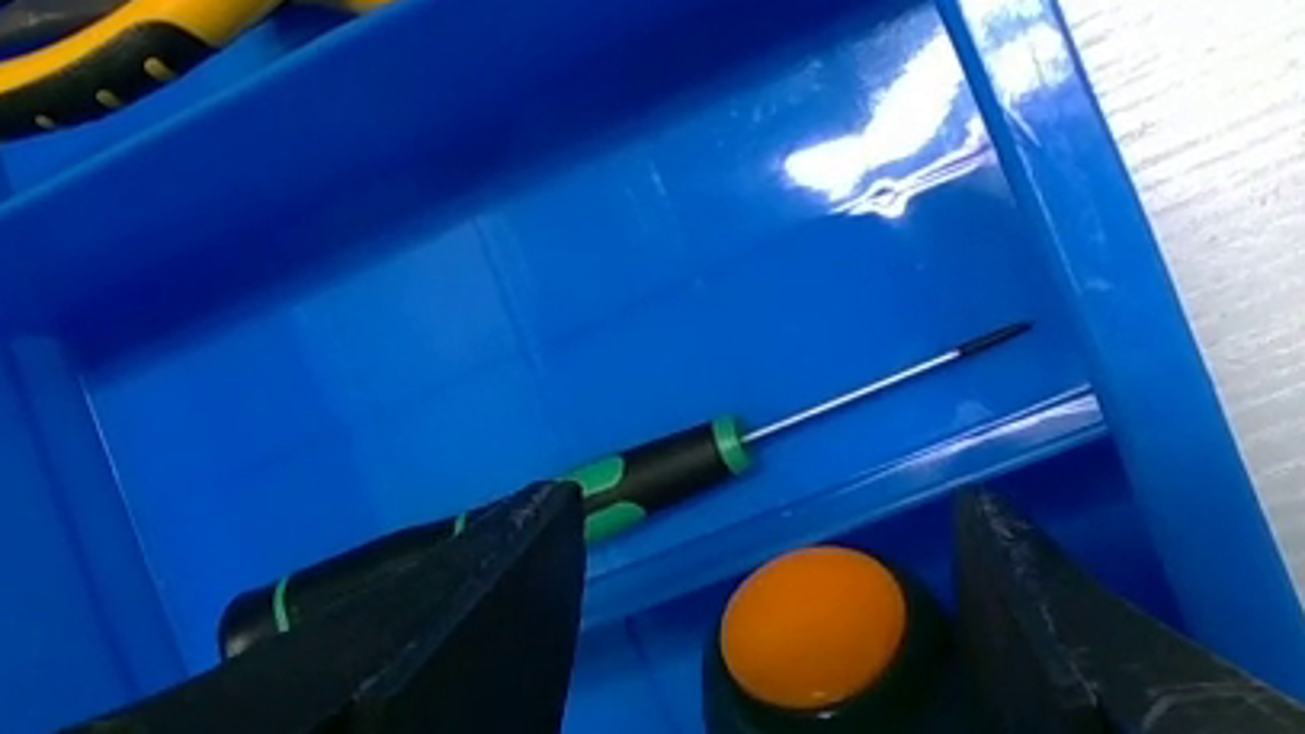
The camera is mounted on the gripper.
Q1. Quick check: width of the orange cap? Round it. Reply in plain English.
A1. 0.02 m, roughly.

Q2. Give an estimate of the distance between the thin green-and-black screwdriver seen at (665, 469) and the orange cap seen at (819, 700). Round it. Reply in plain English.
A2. roughly 0.07 m

